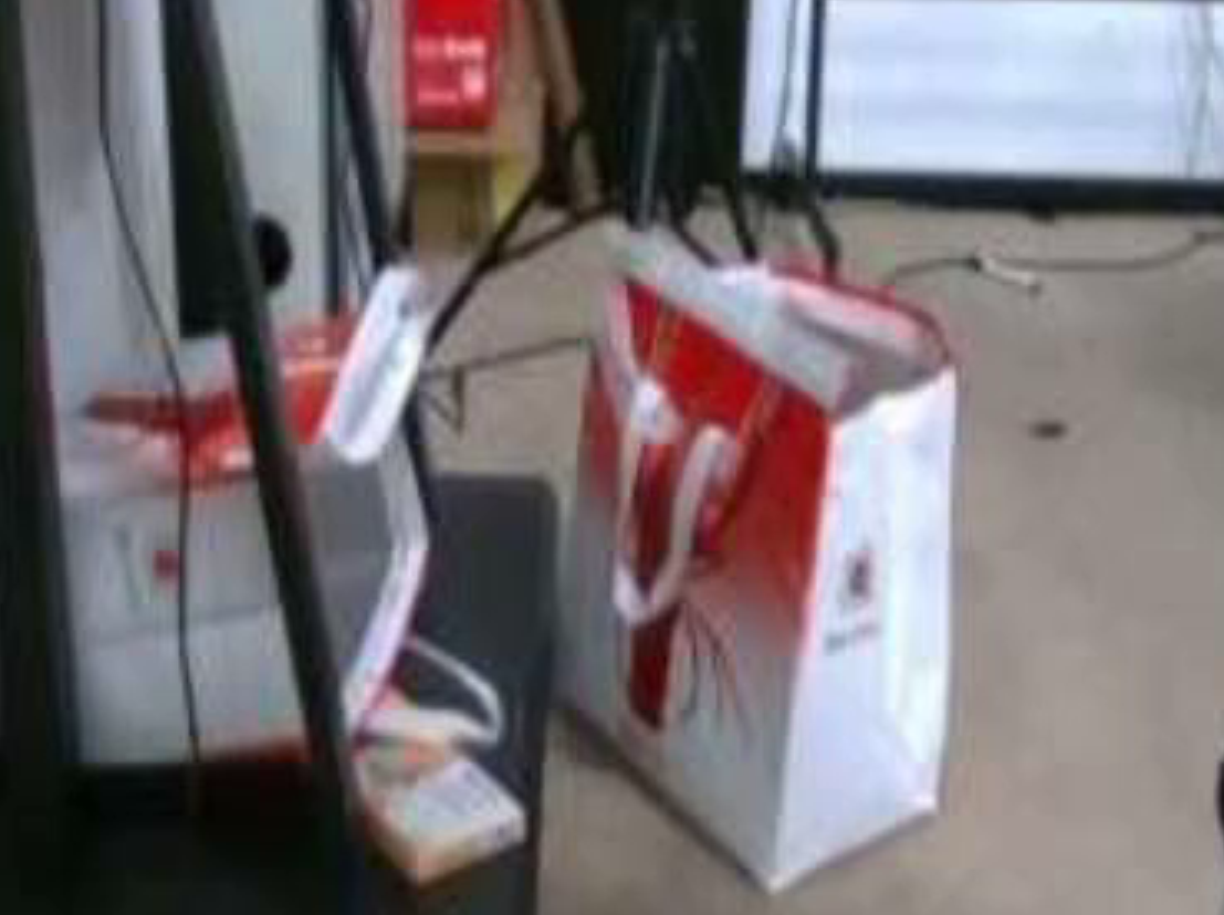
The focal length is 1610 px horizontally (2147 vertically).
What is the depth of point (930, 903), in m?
1.201
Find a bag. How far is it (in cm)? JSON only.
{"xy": [754, 545], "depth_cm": 115.2}
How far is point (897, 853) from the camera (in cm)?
125.5
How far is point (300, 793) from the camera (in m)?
1.151
